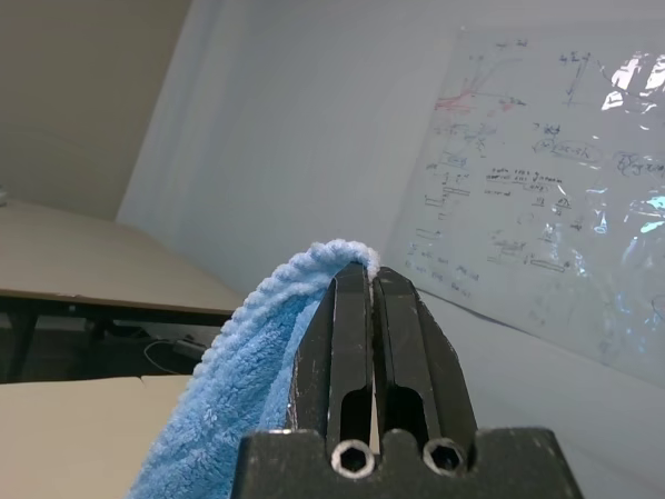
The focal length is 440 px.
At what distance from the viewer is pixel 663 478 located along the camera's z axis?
1067 mm

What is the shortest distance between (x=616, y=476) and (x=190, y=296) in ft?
4.278

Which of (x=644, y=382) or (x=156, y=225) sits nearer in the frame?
(x=644, y=382)

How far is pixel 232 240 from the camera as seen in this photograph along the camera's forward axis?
7.050 ft

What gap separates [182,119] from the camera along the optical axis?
2.441 m

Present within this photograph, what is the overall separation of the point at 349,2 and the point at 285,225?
3.352ft

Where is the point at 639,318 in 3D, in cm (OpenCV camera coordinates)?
(78.9, 17.7, 114.5)

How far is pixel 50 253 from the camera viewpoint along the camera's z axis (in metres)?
1.310

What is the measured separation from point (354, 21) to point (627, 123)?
117.3cm

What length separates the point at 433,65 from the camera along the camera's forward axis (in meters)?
1.628

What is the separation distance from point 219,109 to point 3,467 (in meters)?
2.142

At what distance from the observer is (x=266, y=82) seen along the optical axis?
2176 mm

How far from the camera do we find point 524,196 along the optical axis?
53.68 inches

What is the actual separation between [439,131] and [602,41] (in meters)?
0.529

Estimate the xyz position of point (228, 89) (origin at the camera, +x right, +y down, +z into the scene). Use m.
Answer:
(-0.564, -0.867, 2.352)

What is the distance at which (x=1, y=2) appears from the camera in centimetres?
178.9

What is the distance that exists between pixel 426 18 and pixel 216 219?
133.1 centimetres

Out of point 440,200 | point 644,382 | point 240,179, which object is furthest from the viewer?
point 240,179

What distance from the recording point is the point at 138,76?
7.551 ft

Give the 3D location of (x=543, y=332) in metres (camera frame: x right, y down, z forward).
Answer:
(0.604, 0.239, 1.277)

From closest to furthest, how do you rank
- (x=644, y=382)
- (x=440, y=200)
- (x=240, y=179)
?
(x=644, y=382), (x=440, y=200), (x=240, y=179)

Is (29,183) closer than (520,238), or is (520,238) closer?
(520,238)

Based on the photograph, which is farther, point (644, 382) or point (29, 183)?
point (29, 183)
